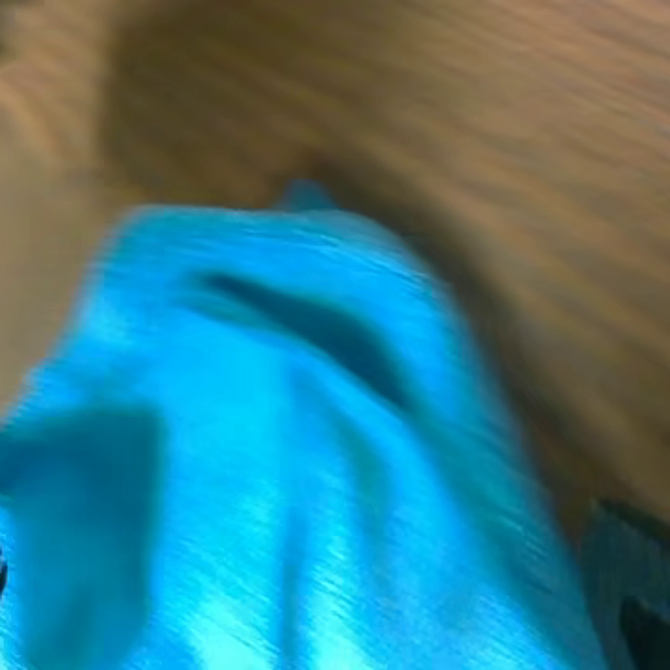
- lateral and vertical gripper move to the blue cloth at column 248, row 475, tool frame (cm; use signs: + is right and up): (-0.7, -2.1)
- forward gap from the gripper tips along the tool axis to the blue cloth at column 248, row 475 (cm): 4.7
